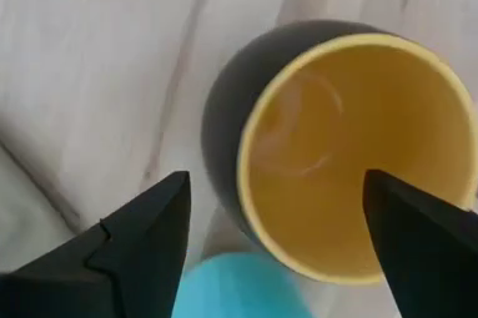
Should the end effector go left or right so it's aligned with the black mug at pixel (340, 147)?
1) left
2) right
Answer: 2
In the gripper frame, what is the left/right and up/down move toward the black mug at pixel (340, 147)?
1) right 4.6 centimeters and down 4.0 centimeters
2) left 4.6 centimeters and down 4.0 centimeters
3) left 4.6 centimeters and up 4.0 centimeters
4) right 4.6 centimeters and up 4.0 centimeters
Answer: 1
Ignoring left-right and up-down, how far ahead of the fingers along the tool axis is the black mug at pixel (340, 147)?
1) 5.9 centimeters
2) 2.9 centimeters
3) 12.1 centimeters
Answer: 3
